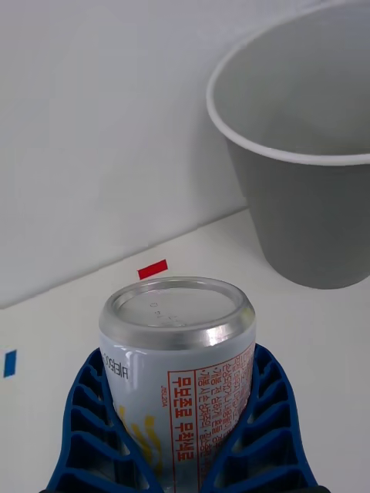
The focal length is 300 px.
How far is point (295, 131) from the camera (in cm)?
35.9
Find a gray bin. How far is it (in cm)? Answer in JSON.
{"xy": [294, 119], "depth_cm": 34.5}
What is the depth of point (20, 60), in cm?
24.9
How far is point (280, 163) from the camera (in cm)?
19.8
